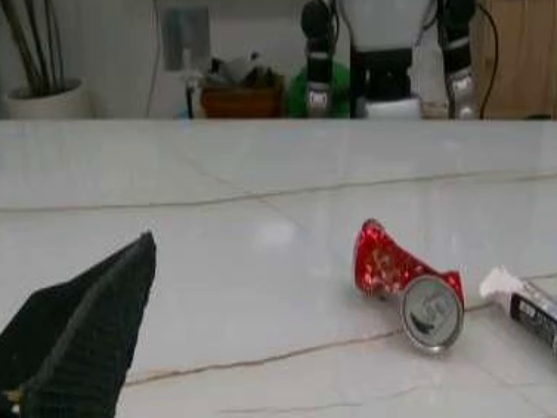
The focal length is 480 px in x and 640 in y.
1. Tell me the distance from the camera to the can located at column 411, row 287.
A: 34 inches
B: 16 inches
B: 16 inches
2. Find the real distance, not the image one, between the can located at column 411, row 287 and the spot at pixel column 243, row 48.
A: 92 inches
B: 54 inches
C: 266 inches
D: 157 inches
A: 92 inches
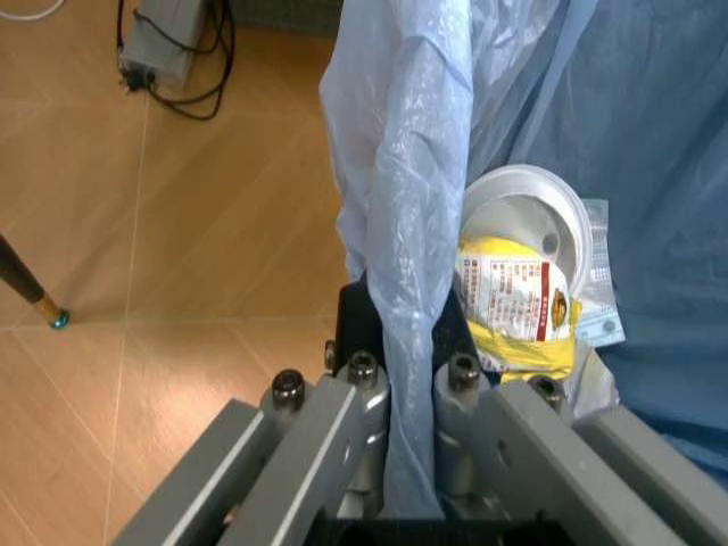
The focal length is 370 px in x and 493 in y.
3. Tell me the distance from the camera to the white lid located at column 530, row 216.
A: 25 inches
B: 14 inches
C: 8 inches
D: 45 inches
C: 8 inches
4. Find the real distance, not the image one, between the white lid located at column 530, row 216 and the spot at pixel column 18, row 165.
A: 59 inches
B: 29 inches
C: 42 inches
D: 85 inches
C: 42 inches
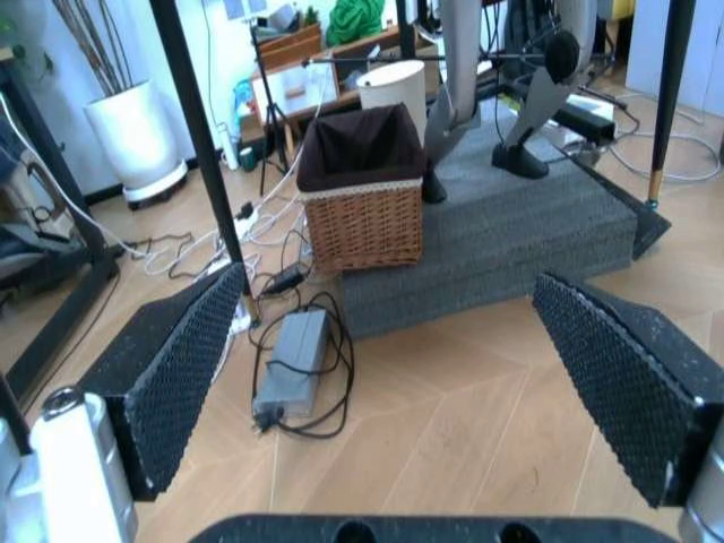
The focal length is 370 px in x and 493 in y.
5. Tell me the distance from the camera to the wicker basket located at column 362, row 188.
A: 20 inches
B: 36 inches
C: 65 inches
B: 36 inches
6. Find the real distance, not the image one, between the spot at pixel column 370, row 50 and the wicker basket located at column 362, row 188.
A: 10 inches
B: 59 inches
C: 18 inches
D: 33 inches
B: 59 inches
